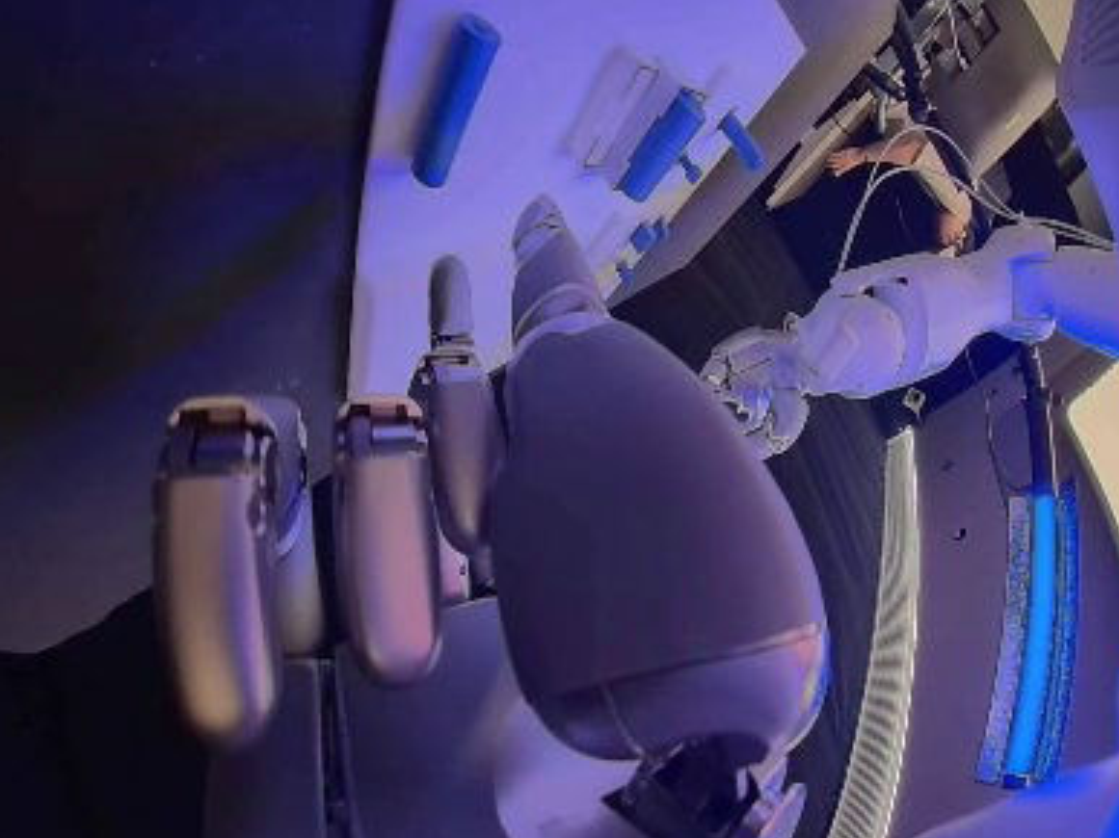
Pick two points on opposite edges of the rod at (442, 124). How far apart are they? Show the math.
Actual span ≈ 4.7 cm
Edge pixels: (420, 180), (483, 22)
Apparent span = √((483 - 420)² + (180 - 22)²) = 170 px
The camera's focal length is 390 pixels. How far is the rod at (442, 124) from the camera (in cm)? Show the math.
Depth = focal length × actual span / apparent span = 390 × 4.7 / 170 = 10.8 cm
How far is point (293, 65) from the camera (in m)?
0.080
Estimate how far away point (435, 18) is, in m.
0.095
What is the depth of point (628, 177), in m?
0.214
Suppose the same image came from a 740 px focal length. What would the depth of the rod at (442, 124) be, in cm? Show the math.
Depth = focal length × actual span / apparent span = 740 × 4.7 / 170 = 20.5 cm
